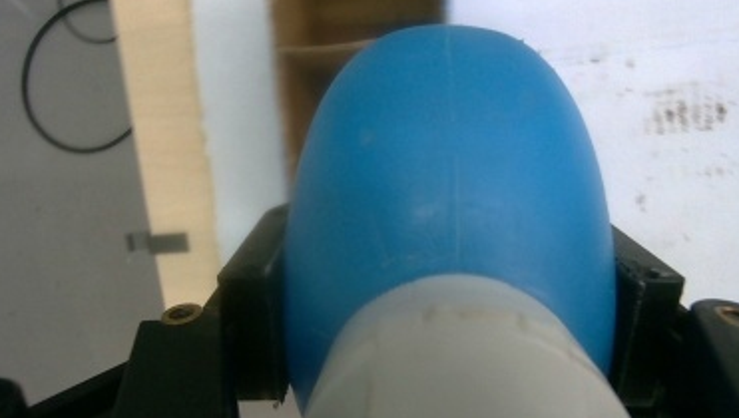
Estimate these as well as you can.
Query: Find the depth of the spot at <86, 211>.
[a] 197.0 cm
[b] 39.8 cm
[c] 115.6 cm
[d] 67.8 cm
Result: [c] 115.6 cm
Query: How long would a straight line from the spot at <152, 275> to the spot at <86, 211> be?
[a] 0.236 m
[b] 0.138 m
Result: [a] 0.236 m
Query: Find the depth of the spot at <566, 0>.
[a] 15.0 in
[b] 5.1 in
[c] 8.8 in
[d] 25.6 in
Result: [a] 15.0 in
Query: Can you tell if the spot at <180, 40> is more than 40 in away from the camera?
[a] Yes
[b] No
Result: [b] No
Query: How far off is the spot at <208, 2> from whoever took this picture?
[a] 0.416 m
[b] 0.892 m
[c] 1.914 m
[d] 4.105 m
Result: [a] 0.416 m
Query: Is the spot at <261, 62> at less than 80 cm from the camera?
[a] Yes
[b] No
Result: [a] Yes
